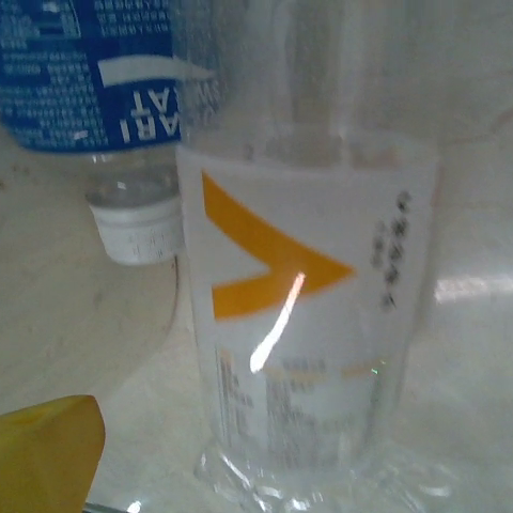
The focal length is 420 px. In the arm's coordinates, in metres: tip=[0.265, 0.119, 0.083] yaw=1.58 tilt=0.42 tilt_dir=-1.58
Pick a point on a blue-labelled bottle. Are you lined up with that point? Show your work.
Blue-labelled bottle: at (83, 71)
Spot straight below the gripper: (329, 383)
Offset right in the image ≈ -0.062 m
Offset up in the image ≈ 0.071 m
Image right, in the arm's axes = (cos(yaw), sin(yaw)) = (cos(1.58), sin(1.58)) = (-0.009, 1.000)
Image up, in the arm's axes = (-sin(yaw), cos(yaw)) = (-1.000, -0.009)
Move = offset right · image right + offset up · image up = -0.062 · (-0.009, 1.000) + 0.071 · (-1.000, -0.009) = (-0.070, -0.063) m
Goal = tip + move = (0.265, 0.119) + (-0.070, -0.063) = (0.195, 0.056) m
Distance to move = √((-0.070)² + (-0.063)²) = 0.094 m
Lined up (within 0.02 m)? 0.094 ≥ 0.02, so no
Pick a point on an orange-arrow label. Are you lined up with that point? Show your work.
Orange-arrow label: at (309, 311)
Spot straight below the gripper: (329, 383)
Offset right in the image ≈ -0.004 m
Offset up in the image ≈ 0.021 m
Image right, in the arm's axes = (cos(yaw), sin(yaw)) = (cos(1.58), sin(1.58)) = (-0.009, 1.000)
Image up, in the arm's axes = (-sin(yaw), cos(yaw)) = (-1.000, -0.009)
Move = offset right · image right + offset up · image up = -0.004 · (-0.009, 1.000) + 0.021 · (-1.000, -0.009) = (-0.021, -0.004) m
Goal = tip + move = (0.265, 0.119) + (-0.021, -0.004) = (0.244, 0.115) m
Distance to move = √((-0.021)² + (-0.004)²) = 0.021 m
Lined up (within 0.02 m)? 0.021 ≥ 0.02, so no
